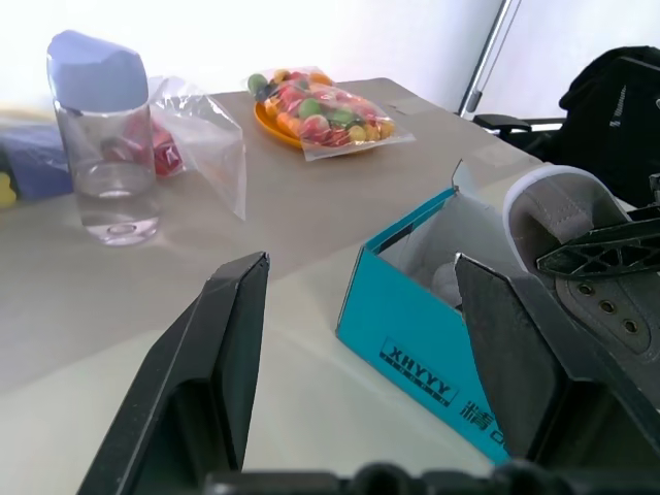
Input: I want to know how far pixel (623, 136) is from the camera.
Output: 93.4 cm
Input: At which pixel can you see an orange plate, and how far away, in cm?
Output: (271, 125), 54.0 cm
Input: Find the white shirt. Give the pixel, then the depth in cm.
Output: I don't see a white shirt.
